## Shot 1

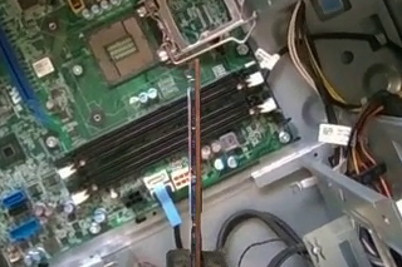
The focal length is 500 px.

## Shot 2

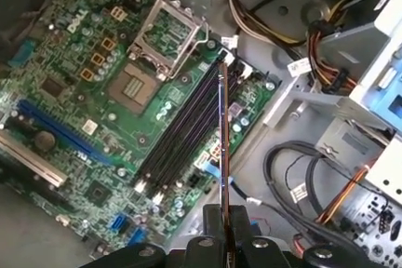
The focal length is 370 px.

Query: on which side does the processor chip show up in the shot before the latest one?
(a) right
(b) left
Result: (b)
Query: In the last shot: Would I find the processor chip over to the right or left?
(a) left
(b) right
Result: (a)
